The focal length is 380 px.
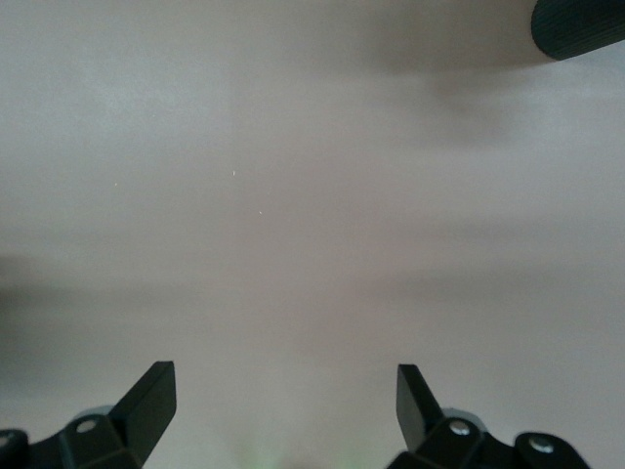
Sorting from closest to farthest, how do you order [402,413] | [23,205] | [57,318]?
[402,413] → [23,205] → [57,318]

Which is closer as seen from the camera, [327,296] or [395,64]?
[395,64]

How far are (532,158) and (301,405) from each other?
525 mm

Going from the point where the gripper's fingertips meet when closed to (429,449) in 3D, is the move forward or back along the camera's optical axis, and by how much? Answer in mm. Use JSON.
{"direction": "back", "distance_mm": 67}

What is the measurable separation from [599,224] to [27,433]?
0.989 m

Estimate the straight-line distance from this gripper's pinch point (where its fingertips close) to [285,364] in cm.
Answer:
47.5

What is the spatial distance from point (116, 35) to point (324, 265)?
42.2 centimetres

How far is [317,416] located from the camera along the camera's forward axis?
63.8cm

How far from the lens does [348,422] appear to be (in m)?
0.640

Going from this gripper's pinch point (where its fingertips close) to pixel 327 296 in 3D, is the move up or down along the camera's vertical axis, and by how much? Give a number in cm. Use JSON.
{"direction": "down", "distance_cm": 3.4}

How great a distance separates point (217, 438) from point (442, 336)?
16.59 inches

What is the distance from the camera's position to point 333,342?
603 millimetres

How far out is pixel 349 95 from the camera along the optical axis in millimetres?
512

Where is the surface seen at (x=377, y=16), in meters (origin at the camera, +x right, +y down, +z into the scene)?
(0.081, -0.286, 0.488)

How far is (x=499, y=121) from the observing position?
20.43 inches

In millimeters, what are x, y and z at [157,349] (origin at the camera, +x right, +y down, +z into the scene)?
(-254, 183, 608)

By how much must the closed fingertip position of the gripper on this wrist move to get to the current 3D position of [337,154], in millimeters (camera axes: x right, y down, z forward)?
(42, -174, 368)

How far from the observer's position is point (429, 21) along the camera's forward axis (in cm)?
48.9

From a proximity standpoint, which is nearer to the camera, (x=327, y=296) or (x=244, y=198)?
(x=244, y=198)

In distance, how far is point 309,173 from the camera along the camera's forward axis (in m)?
0.538

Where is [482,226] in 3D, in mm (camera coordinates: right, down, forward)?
(247, -14, 555)

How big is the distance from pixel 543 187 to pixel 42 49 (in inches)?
28.20

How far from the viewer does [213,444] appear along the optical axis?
653mm

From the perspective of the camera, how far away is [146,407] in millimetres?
124

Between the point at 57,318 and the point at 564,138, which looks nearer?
the point at 564,138

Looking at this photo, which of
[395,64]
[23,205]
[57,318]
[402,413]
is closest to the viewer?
[402,413]

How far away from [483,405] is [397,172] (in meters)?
0.420
